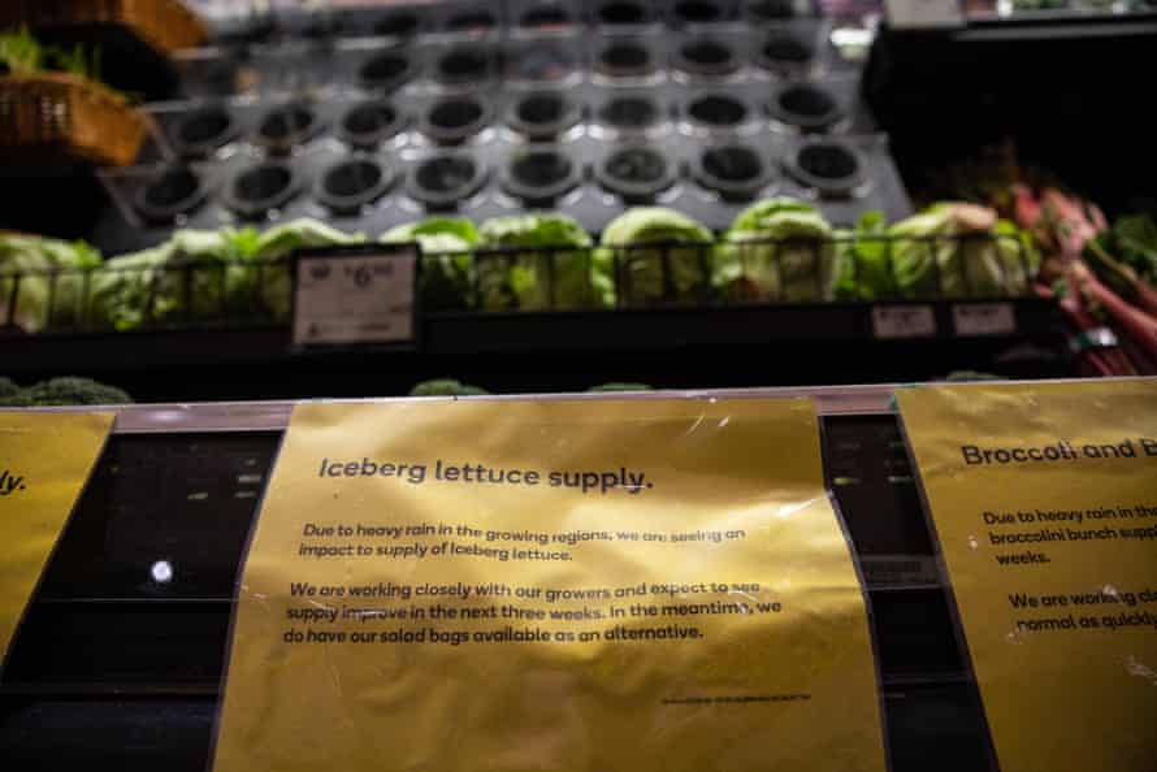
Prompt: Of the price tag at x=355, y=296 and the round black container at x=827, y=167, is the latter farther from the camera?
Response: yes

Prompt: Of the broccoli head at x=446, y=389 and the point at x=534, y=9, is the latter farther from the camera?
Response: yes

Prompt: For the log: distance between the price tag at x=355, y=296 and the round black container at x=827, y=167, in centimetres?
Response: about 82.9 centimetres

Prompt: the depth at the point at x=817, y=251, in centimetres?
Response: about 120.0 centimetres

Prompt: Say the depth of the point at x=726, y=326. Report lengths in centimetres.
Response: about 112.4 centimetres

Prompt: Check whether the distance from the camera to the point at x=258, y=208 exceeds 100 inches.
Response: no

